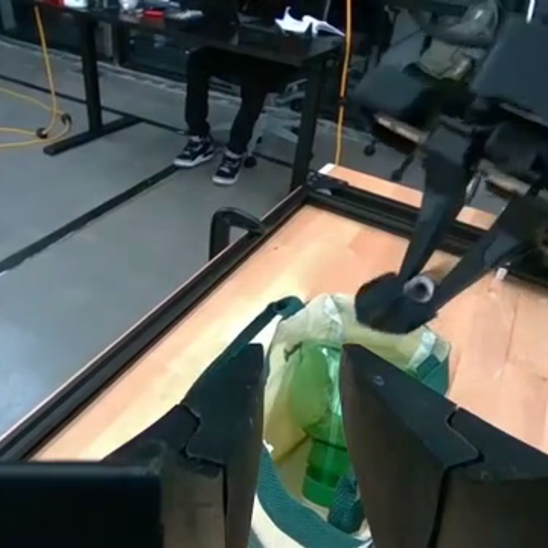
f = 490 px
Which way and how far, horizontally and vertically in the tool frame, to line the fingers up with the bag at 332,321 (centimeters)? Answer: 4.5 cm right and 9.3 cm down
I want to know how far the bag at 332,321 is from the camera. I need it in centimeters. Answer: about 35.1 cm
